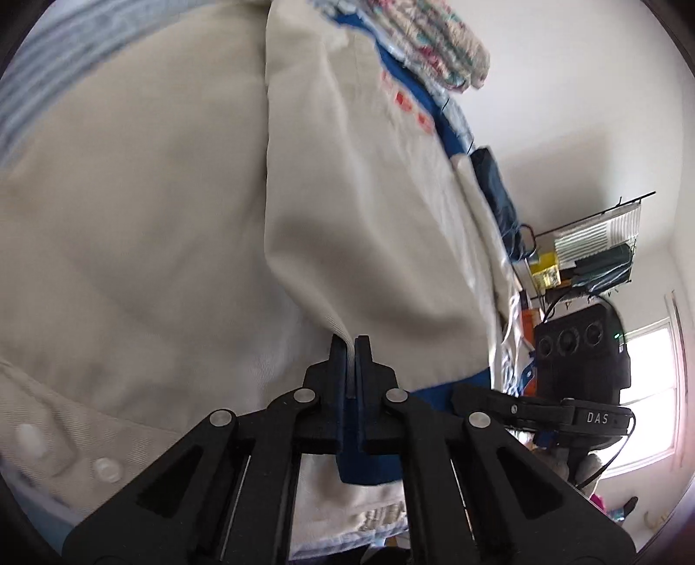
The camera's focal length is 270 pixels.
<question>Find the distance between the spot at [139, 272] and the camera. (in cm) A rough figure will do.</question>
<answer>Estimated at 9 cm.</answer>
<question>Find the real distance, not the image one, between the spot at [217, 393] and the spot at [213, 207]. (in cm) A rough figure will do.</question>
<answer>They're about 9 cm apart.</answer>
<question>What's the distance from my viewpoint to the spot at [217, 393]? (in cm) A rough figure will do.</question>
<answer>The spot at [217, 393] sits about 10 cm away.</answer>
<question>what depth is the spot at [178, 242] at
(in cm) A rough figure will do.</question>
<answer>11 cm or so.</answer>
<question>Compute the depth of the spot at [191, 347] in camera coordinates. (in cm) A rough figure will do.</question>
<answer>The camera is 10 cm from the spot at [191, 347].</answer>
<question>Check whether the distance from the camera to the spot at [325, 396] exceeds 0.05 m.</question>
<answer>Yes</answer>
